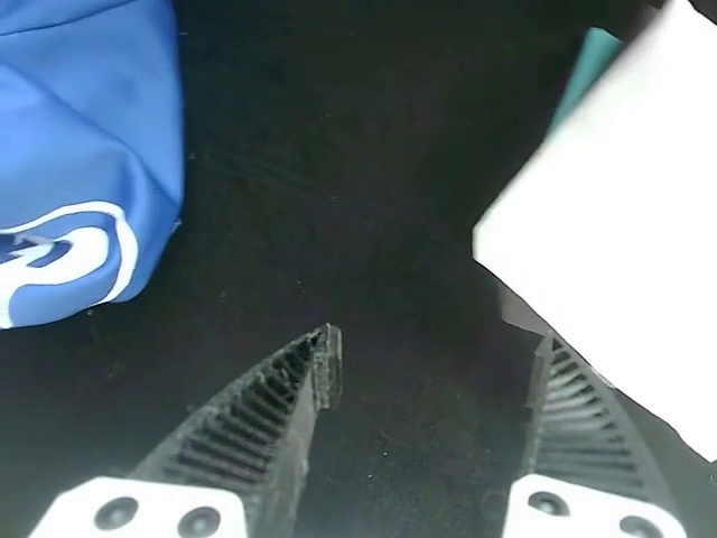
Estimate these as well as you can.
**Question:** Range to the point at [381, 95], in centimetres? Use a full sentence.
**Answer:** The distance from the camera to the point at [381, 95] is 27.3 cm.

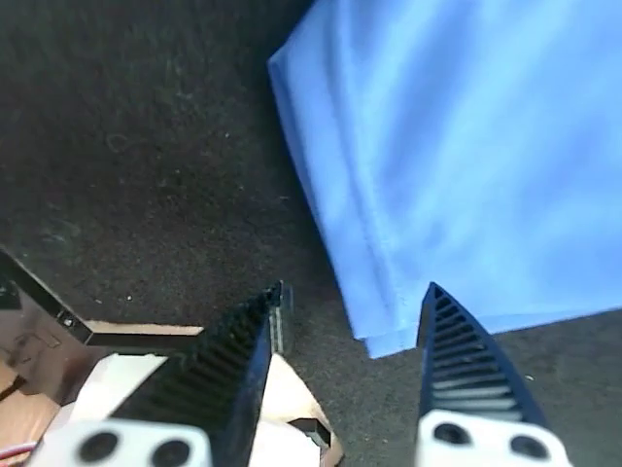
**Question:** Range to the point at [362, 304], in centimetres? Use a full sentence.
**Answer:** The distance from the camera to the point at [362, 304] is 15.2 cm.

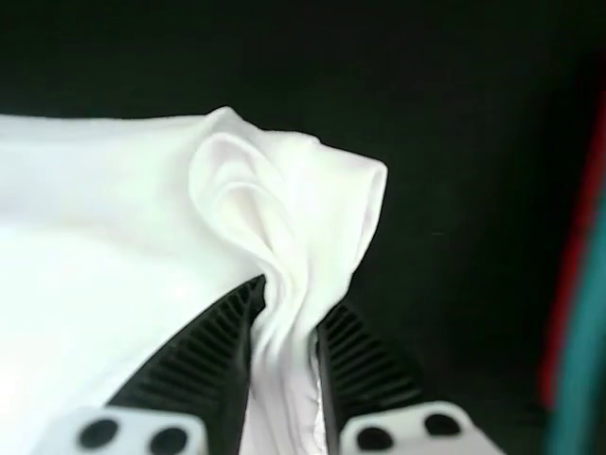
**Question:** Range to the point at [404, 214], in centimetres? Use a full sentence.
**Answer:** The distance from the camera to the point at [404, 214] is 14.9 cm.

